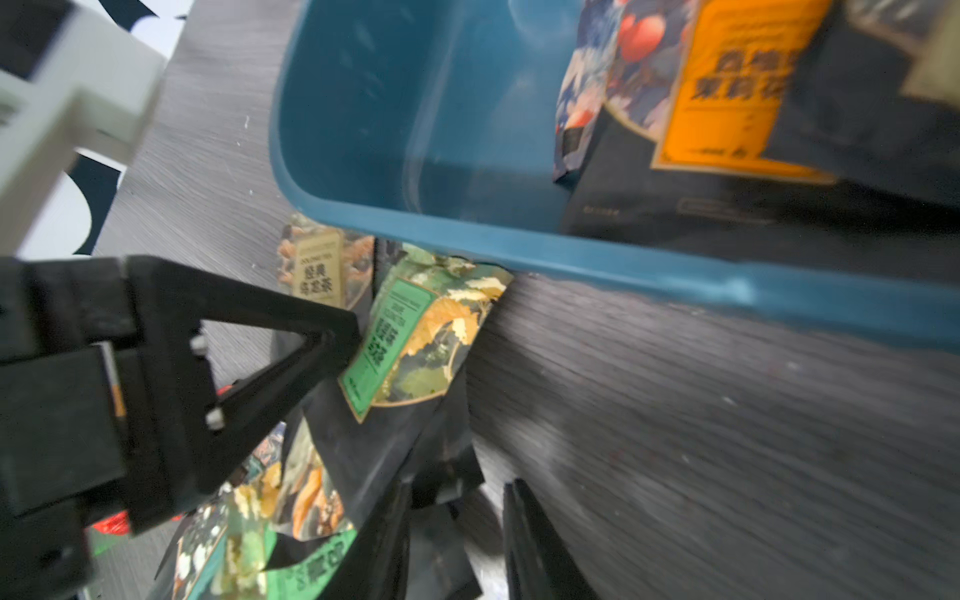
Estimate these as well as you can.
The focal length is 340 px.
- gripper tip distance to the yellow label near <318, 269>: 12.2 cm.
